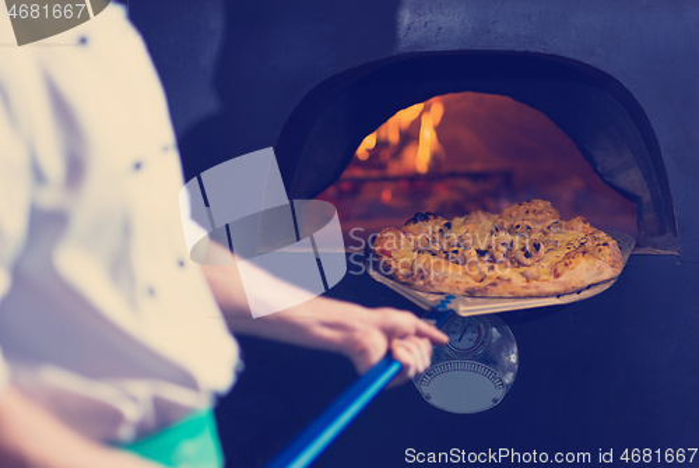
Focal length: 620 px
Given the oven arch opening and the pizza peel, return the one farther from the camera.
The oven arch opening

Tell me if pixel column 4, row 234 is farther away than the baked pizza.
No

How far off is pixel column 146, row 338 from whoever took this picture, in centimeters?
59.3 centimetres

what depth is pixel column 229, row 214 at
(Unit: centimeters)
84.2 centimetres

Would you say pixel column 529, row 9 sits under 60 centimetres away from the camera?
No

